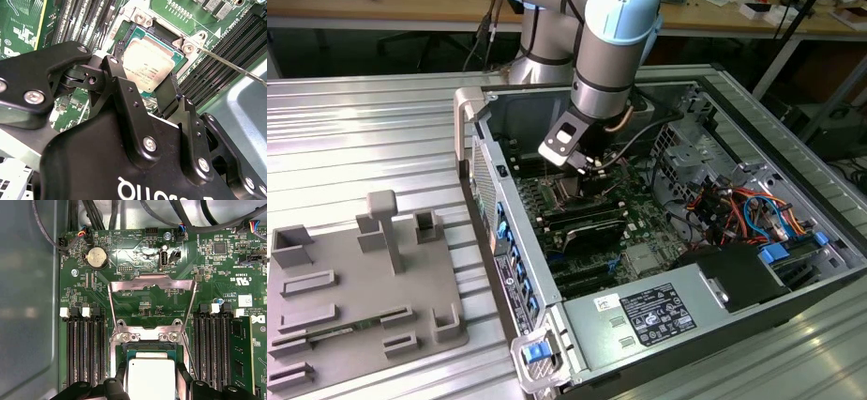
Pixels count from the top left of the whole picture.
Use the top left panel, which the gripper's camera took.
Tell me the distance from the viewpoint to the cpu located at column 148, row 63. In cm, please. about 14.5 cm
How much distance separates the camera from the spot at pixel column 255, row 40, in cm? about 13.2 cm
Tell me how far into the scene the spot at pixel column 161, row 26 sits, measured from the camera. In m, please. about 0.128 m
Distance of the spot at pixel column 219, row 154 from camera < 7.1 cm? no
